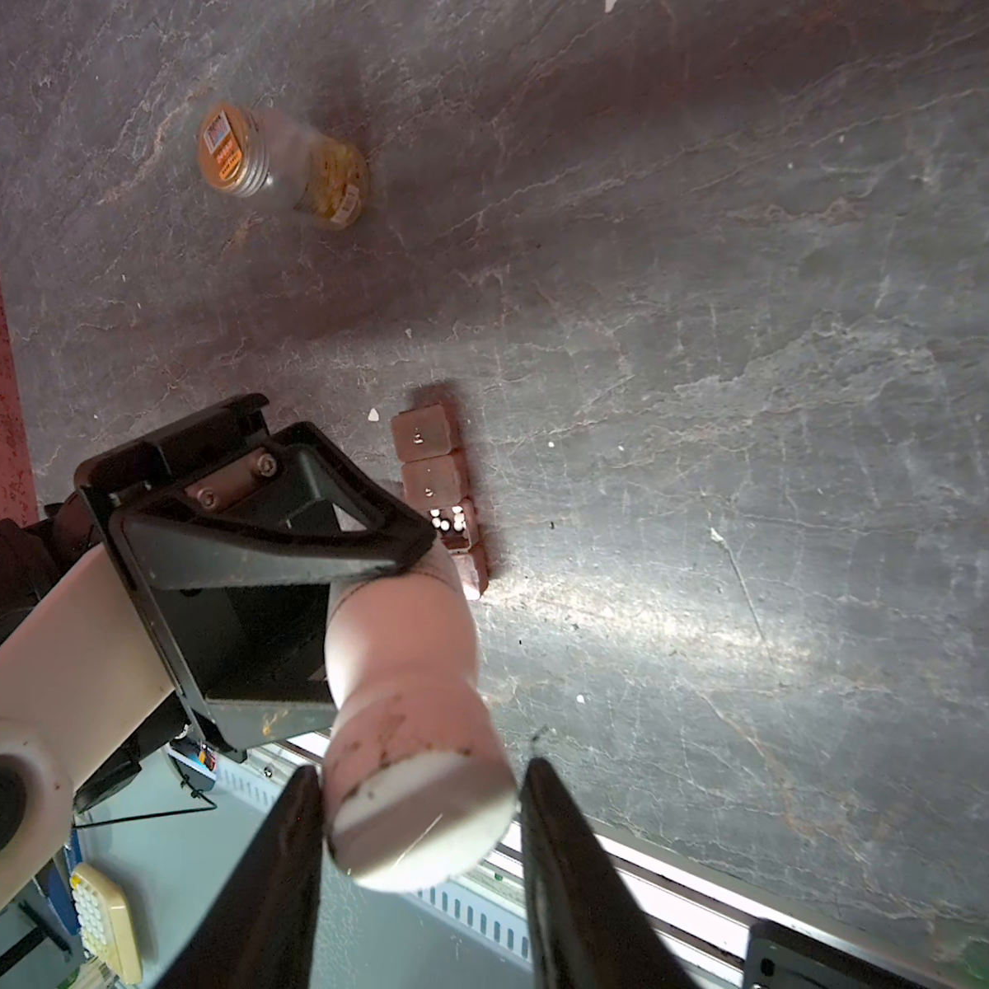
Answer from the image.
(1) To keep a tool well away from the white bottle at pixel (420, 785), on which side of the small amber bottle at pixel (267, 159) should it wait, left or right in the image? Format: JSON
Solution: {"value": "left"}
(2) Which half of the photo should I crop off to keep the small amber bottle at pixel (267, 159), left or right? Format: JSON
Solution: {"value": "right"}
